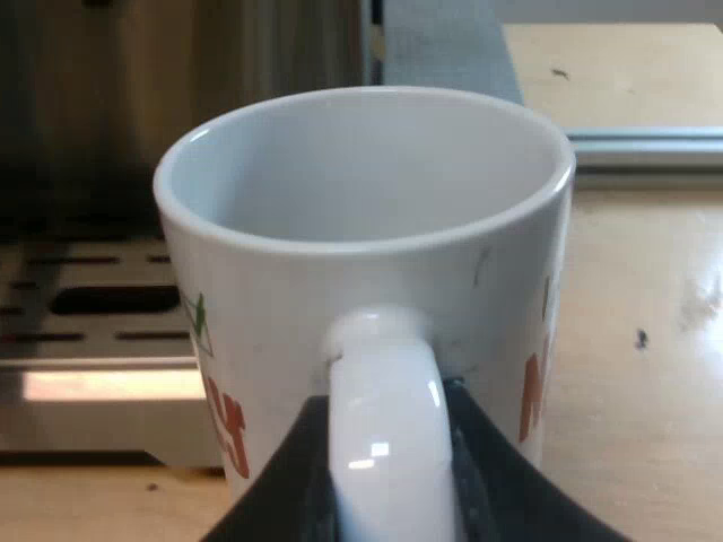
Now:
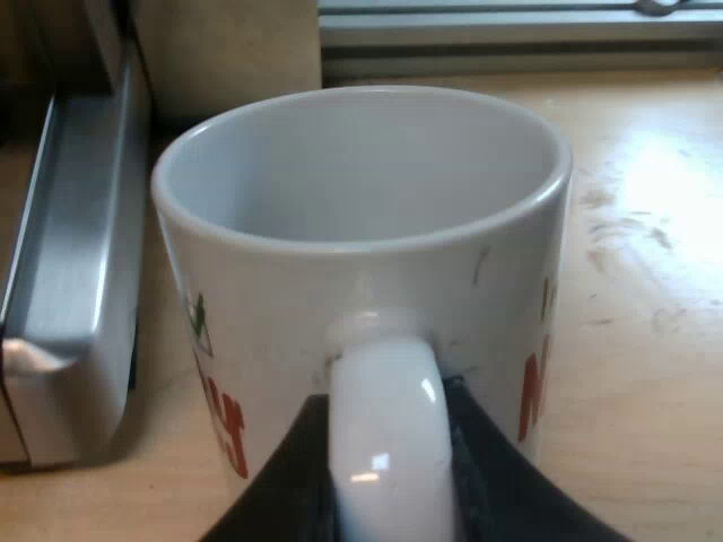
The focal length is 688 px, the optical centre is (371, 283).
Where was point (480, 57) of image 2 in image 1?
[638, 172]
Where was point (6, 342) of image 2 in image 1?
hidden
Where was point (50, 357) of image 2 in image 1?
hidden
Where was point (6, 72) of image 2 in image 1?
hidden
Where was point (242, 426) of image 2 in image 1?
on the gripper
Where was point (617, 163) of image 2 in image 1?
out of view
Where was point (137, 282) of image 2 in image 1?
hidden
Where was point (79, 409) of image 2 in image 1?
hidden
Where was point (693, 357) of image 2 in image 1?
out of view
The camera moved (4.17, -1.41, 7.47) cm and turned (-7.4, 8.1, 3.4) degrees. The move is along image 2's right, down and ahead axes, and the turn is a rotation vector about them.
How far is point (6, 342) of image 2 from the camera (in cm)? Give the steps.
In image 1: hidden, so can't triangulate
Depth ≈ 18.7 cm
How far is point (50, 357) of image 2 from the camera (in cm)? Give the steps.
In image 1: hidden, so can't triangulate
Depth ≈ 19.0 cm
